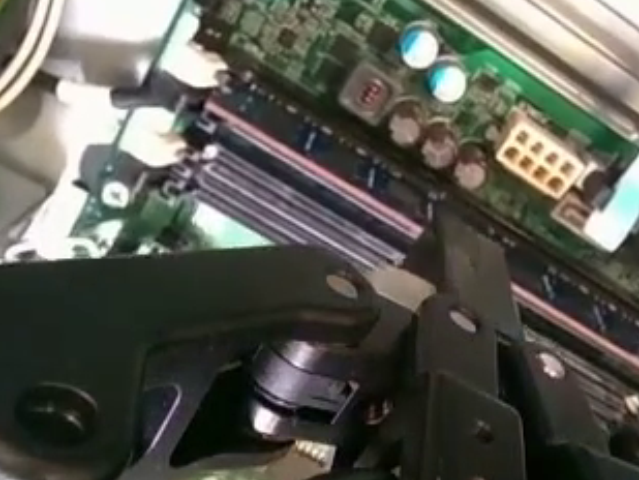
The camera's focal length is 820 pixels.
From where the picture was taken, point column 292, row 226 is about 203 mm away.
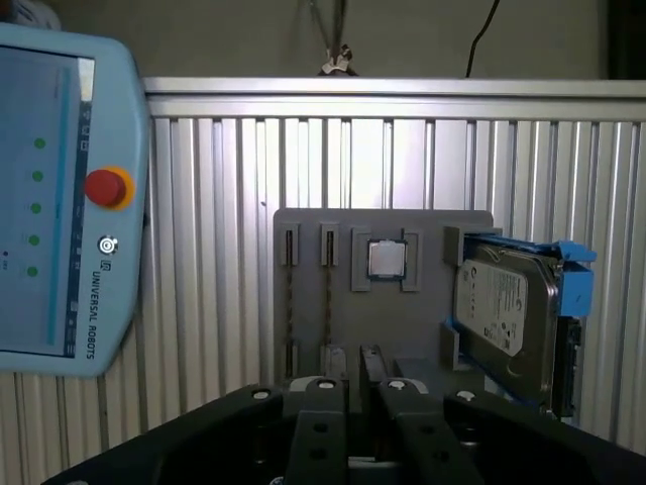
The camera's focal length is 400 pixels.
From where the picture was taken, point column 600, row 66 is about 1172 mm away.
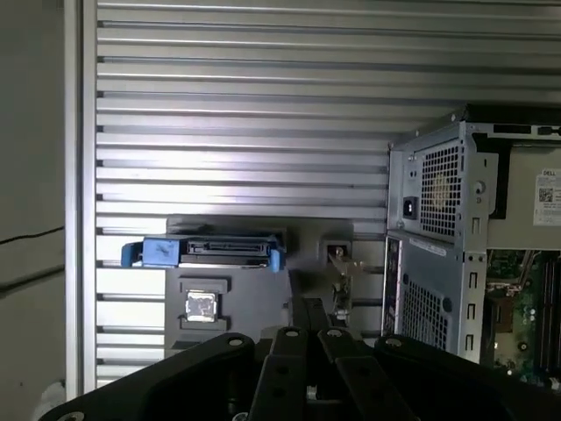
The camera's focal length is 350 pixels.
From where the picture was taken, point column 509, row 385 is about 90 mm away.
